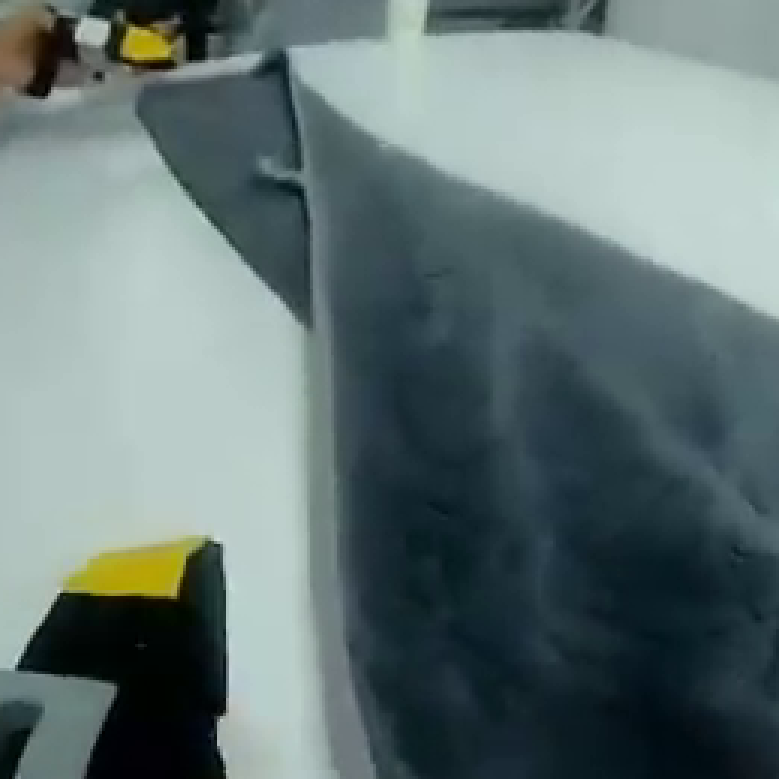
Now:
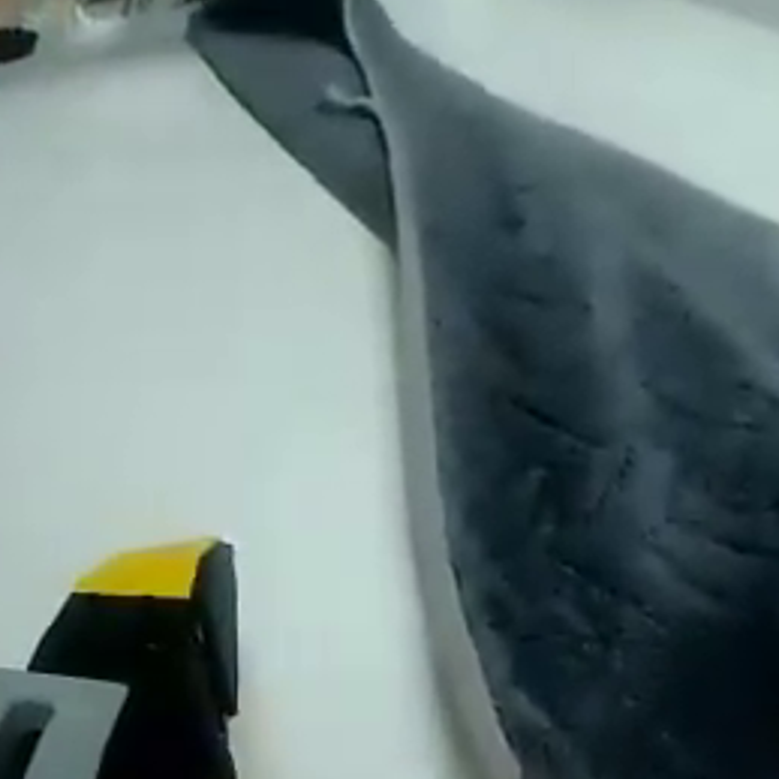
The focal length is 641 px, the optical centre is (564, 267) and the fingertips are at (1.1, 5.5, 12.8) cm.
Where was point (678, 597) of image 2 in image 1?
[563, 676]
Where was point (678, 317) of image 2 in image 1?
[575, 398]
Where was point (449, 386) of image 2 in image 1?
[351, 471]
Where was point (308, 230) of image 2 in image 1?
[235, 310]
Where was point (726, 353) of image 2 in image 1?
[620, 433]
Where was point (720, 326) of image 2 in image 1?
[617, 405]
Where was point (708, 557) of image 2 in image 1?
[594, 639]
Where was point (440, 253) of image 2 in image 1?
[350, 338]
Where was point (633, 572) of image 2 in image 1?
[521, 653]
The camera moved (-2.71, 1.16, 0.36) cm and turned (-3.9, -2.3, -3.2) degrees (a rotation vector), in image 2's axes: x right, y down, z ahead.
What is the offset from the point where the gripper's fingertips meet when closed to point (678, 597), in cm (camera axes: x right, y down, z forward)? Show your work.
In image 1: (563, 676)
Lens distortion: too large to triangulate
Estimated depth ≈ 13.4 cm
Right of the camera ≈ 2.7 cm
Down from the camera ≈ 7.7 cm
From the fingertips = (right, down, depth) - fingertips = (2.7, 7.7, 13.4) - (1.1, 5.5, 12.8) = (1.6, 2.2, 0.6) cm
Between the fingers? no
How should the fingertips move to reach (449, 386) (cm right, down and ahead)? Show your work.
In image 1: (351, 471)
Lens distortion: too large to triangulate
Estimated depth ≈ 18.7 cm
Right of the camera = (x - centre x) * depth / focal length = (449 - 564) * 18.7 / 641 = -3.4 cm
Down from the camera = (y - centre y) * depth / focal length = (386 - 267) * 18.7 / 641 = 3.5 cm
From the fingertips = (right, down, depth) - fingertips = (-3.4, 3.5, 18.7) - (1.1, 5.5, 12.8) = (-4.5, -2.0, 5.9) cm
Between the fingers? no
